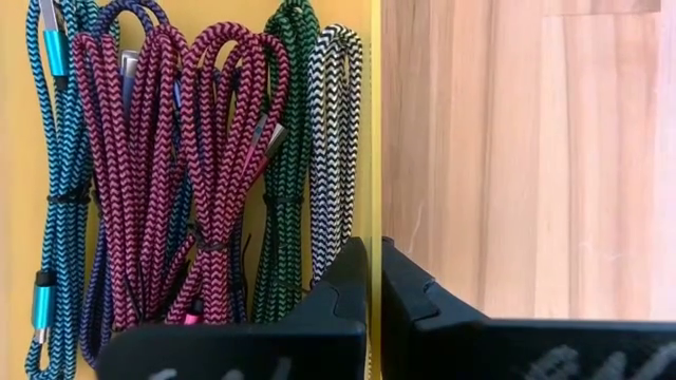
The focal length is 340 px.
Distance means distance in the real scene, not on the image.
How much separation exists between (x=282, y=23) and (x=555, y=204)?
12.9 centimetres

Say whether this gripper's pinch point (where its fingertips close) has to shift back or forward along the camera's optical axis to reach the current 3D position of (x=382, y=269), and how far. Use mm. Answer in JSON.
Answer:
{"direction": "back", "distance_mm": 26}

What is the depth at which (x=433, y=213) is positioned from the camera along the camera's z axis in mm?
146

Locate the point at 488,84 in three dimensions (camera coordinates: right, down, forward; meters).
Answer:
(0.064, -0.045, 0.143)

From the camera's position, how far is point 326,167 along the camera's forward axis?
0.119 m

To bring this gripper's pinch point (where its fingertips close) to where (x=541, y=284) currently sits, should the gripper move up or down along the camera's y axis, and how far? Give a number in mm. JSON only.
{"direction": "down", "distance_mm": 20}

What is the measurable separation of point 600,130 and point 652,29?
0.044 metres

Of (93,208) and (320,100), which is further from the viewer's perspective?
(93,208)

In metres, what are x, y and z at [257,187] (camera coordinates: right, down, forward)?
(-0.030, -0.002, 0.134)

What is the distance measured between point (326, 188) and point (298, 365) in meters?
0.086

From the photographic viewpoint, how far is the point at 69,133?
12.8cm

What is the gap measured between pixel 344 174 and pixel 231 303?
62mm

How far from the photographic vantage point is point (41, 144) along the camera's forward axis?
15.0 centimetres

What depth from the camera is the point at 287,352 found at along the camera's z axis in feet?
0.117

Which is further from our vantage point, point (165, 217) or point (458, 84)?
point (458, 84)

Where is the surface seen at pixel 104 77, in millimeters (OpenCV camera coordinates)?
(-80, -40, 118)

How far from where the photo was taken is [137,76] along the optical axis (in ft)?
0.384

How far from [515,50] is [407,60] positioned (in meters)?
0.045

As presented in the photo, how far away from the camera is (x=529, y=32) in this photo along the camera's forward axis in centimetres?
14.1

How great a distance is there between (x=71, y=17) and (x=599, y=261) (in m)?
0.229

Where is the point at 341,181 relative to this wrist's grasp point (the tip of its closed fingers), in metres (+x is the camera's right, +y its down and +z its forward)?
(-0.008, -0.023, 0.013)

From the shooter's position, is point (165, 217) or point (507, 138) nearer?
point (165, 217)

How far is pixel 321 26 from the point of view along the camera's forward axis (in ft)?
0.466

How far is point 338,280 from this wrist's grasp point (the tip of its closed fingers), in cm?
3.6

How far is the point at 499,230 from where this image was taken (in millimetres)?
144
